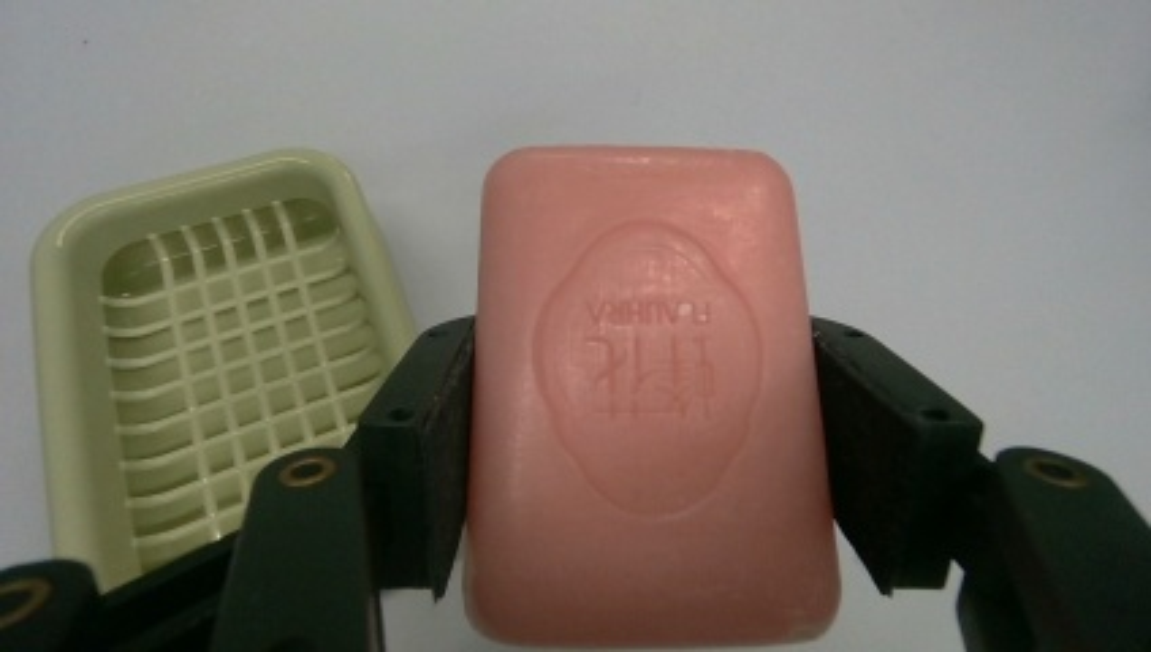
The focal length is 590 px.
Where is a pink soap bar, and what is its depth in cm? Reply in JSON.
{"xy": [652, 541], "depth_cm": 6.9}
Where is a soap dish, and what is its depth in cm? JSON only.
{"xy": [226, 332], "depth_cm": 16.5}
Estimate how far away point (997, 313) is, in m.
0.210
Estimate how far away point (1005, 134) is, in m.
0.248
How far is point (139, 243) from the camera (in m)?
0.169
